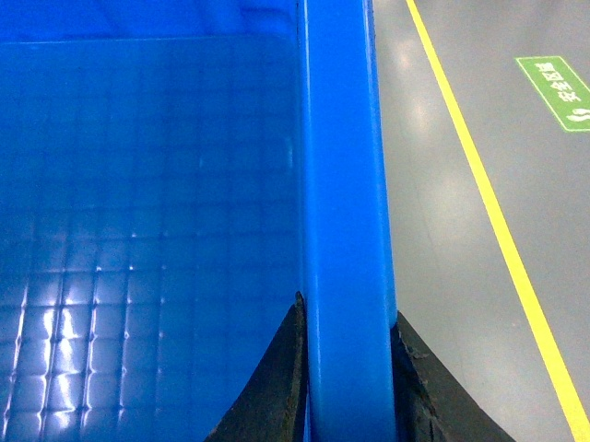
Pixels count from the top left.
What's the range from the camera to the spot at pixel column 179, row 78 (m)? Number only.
0.260
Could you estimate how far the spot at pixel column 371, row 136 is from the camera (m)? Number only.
0.079
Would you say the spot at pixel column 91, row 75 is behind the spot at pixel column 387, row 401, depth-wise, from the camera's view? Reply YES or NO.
YES
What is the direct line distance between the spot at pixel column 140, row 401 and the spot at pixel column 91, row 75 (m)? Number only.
0.222
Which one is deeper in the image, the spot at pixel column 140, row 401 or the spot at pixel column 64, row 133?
spot at pixel column 64, row 133
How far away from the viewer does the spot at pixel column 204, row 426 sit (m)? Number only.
0.209
